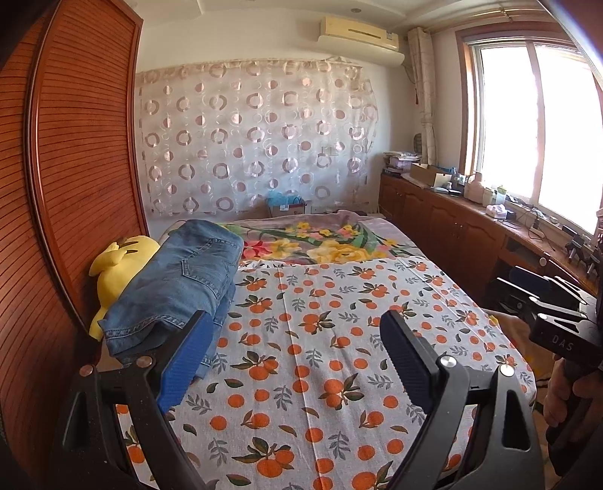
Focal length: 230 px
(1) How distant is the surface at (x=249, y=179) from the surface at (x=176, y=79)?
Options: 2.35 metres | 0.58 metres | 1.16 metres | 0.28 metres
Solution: 1.16 metres
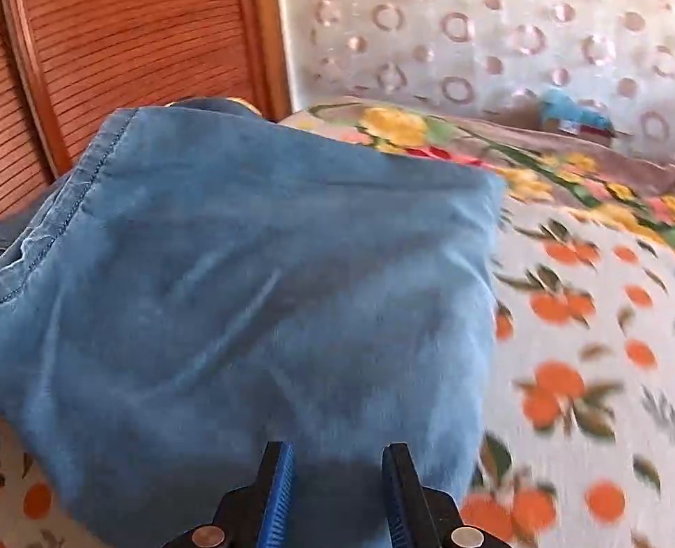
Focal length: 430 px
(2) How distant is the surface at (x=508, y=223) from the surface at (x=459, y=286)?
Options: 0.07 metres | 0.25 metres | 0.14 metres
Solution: 0.14 metres
